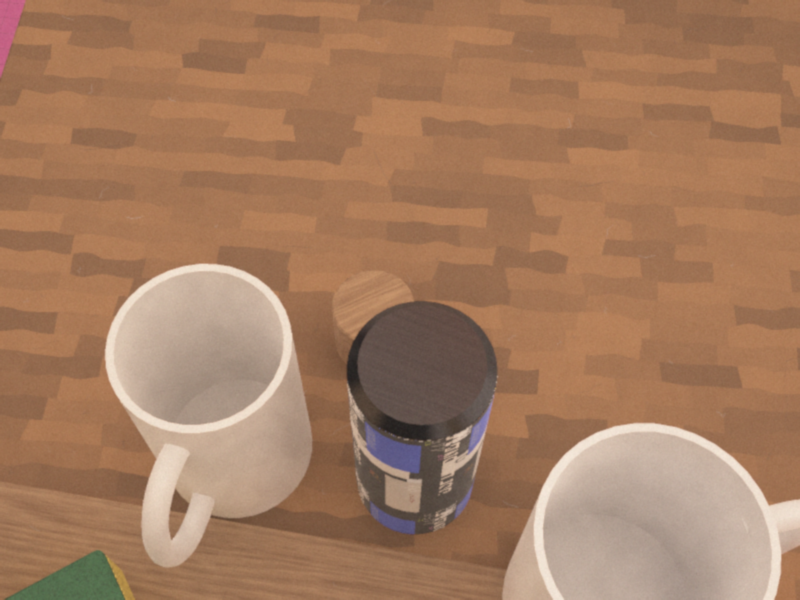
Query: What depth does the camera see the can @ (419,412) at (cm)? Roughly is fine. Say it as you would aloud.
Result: Thirty-five centimetres.
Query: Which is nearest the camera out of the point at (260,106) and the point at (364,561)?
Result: The point at (364,561).
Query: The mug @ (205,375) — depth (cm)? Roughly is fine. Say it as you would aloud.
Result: Forty-eight centimetres.
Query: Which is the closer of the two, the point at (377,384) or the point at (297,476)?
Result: The point at (377,384).
